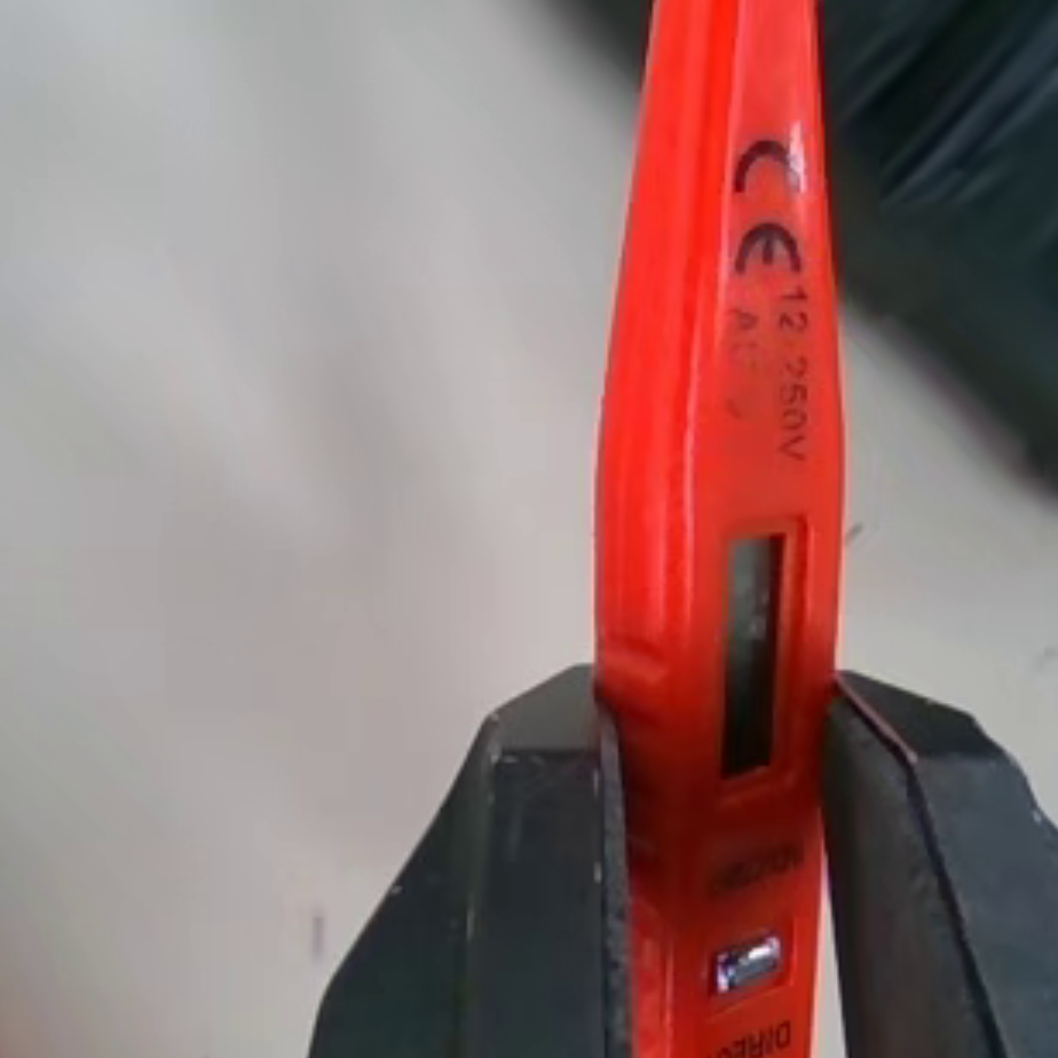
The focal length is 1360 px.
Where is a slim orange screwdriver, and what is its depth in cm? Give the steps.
Location: (712, 503)
Opposite edges: (595, 520), (843, 520)
Span in the image = 843 - 595 = 248 px
Real span ≈ 1.7 cm
Distance from the camera = focal length · real span / span in the image = 1360 · 1.7 / 248 = 9.3 cm
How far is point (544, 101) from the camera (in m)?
0.163
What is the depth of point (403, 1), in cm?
15.7
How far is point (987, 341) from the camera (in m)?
0.164
